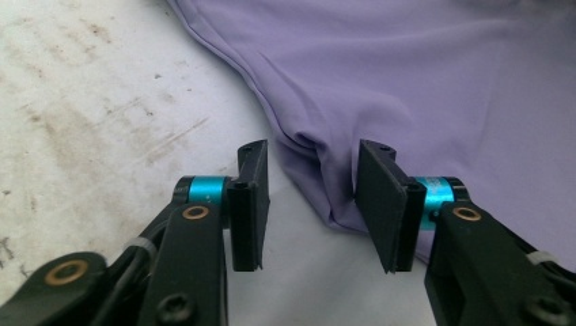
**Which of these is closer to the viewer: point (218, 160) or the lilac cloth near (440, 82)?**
point (218, 160)

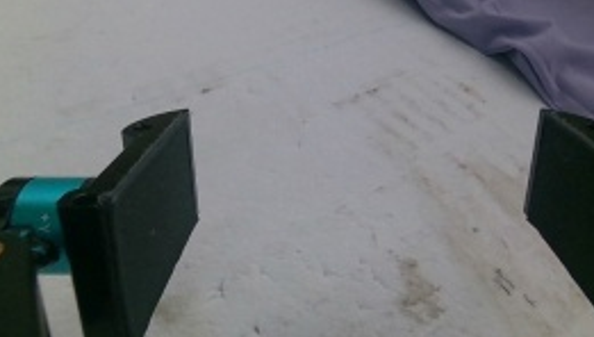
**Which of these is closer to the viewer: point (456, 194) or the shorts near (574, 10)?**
point (456, 194)

